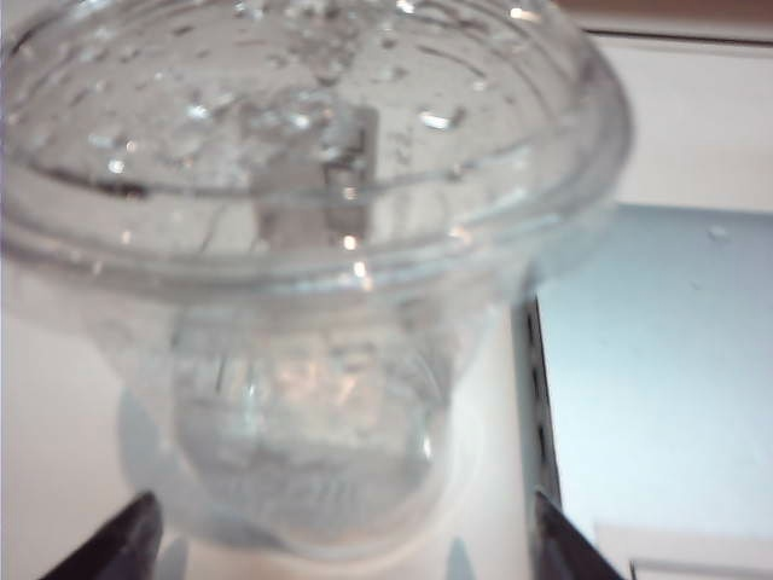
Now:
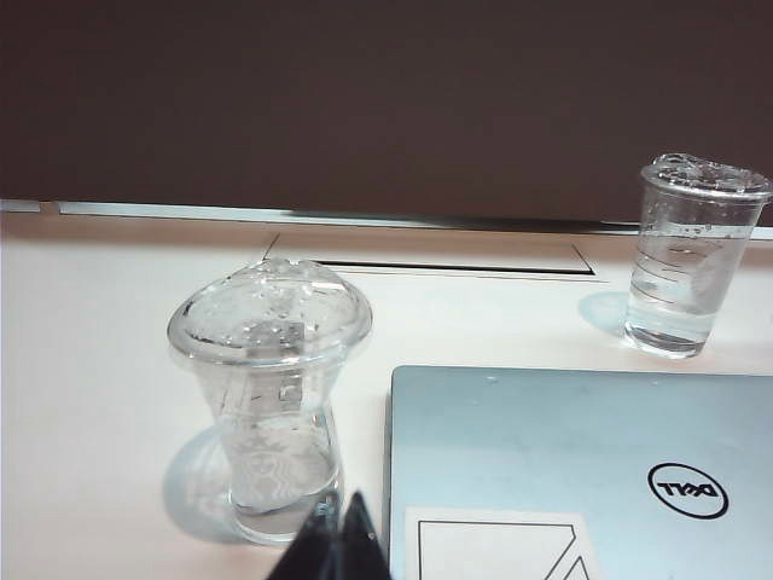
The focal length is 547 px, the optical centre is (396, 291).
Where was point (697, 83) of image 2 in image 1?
out of view
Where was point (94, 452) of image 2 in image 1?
[9, 340]
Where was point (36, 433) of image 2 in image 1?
out of view
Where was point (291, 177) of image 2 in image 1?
out of view
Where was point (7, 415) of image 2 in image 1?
out of view
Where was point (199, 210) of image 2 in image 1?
out of view
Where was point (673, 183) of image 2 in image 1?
out of view
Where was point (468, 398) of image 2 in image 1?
[677, 271]
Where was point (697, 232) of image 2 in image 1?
out of view
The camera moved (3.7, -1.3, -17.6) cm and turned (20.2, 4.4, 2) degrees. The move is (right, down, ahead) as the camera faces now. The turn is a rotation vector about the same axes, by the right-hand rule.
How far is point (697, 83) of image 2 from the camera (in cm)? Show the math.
Match in image 1: out of view, so can't triangulate
Depth ≈ 63.8 cm
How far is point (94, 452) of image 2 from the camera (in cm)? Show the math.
Match in image 1: (9, 340)
Lens distortion: small
Without the rotation = (9, 340) rotated by (-20.2, -4.4, -2) degrees = (-101, 578)
Shift in x = -101 - 94 = -195 px
Pixels from centre = -101 - 396 = -497 px
Depth = (focal length · move right - pixels from centre · move ahead) / shift = (547 · 3.7 - (-497) · (-17.6)) / (-195) = (2023.9 - 8747.2) / (-195) = -6723.3 / (-195) = 34.5 cm
